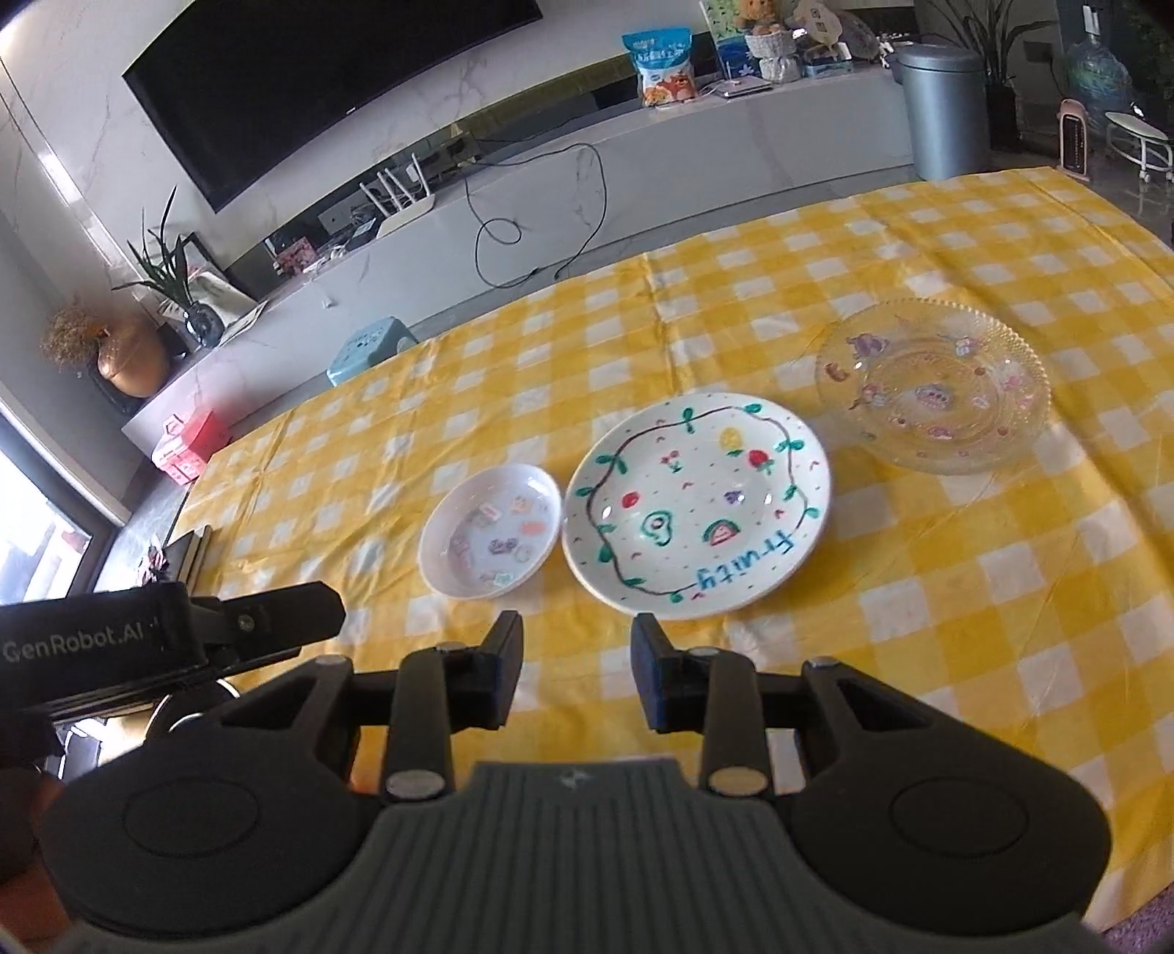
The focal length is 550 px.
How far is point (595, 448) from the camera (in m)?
0.33
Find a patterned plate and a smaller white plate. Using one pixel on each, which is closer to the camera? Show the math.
Patterned plate: pixel (698, 505), depth ≈ 28.7 cm
Smaller white plate: pixel (491, 534), depth ≈ 33.7 cm
Compare the depths: 28.7 < 33.7
Closer: patterned plate
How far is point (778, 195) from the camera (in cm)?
131.3
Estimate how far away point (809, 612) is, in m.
0.23
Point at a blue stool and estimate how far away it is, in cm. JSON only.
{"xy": [376, 343], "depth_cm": 128.4}
